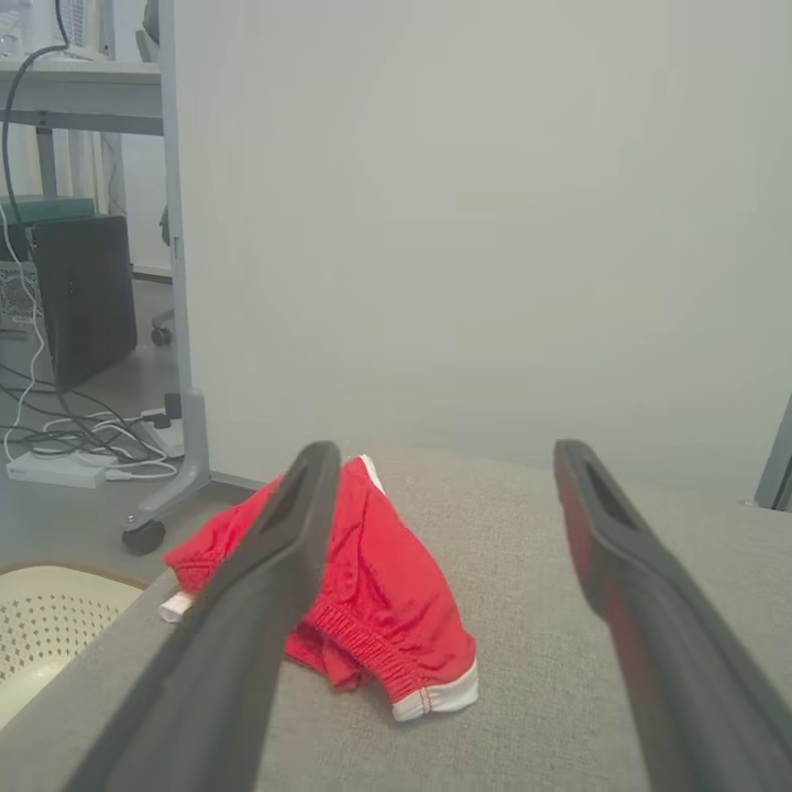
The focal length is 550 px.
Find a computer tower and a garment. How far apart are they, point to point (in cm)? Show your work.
Computer tower: pixel (72, 273), depth ≈ 152.4 cm
Garment: pixel (380, 630), depth ≈ 28.0 cm
Offset across the image ≈ 113.3 cm
Depth offset = 152.4 − 28.0 = 124.4 cm
Straight-line distance = √(offset across the image² + depth offset²) = √(113.3² + 124.4²) = 168.3 cm
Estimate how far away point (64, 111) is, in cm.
89.2
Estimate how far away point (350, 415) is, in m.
0.930
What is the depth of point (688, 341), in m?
0.758
